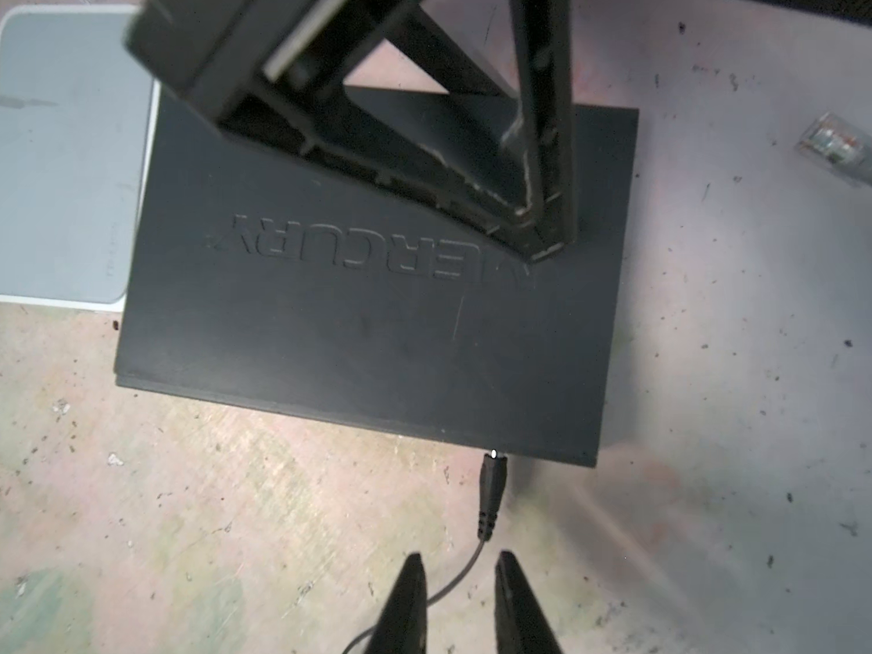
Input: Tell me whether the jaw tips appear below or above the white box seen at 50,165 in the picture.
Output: below
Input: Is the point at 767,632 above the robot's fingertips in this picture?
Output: nope
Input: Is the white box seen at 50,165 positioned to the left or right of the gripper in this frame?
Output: left
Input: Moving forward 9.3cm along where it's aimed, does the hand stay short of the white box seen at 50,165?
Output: yep
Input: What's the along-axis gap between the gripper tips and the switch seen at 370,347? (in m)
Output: 0.051
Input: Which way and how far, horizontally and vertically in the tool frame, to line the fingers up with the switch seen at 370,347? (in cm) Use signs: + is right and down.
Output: [-2.5, -3.1]
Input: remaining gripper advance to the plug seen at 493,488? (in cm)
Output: 3.9
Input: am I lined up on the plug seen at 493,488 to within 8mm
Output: nope
